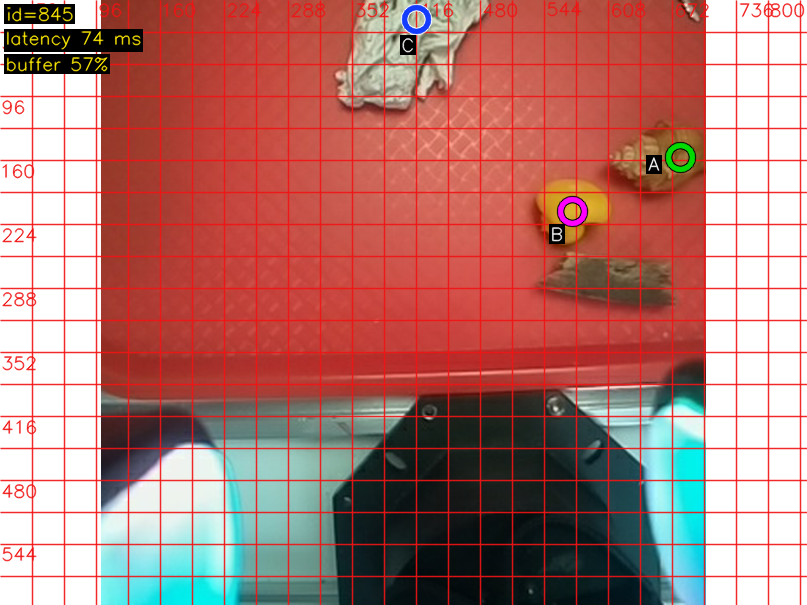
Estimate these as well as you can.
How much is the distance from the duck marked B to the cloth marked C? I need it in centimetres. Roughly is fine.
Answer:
Around 11 cm.
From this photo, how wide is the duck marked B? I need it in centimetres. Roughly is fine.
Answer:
It measures about 3 cm.
